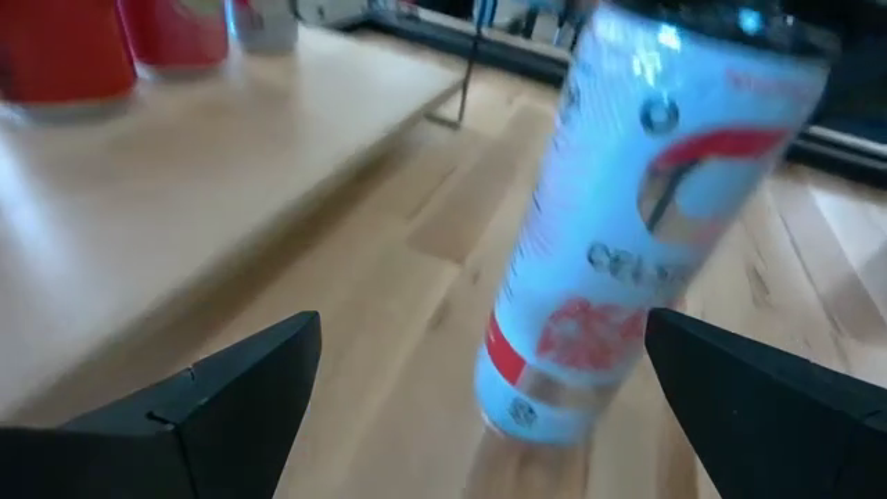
Would an on-camera flash light the canned beverage seen at (690, 96) more strongly than the red can seen at (176, 29)?
A) yes
B) no
=> A
If someone looked at this image through the back of the sheet, on which side of the red can seen at (176, 29) would they see the canned beverage seen at (690, 96), right or left?
A) right
B) left
=> B
If we cropped this photo down to only its left half, would the red can seen at (176, 29) still be in it?
A) yes
B) no
=> A
At a constant speed, which of the canned beverage seen at (690, 96) or the red can seen at (176, 29) would the camera reach later if heading straight for it?
A) the red can
B) the canned beverage
=> A
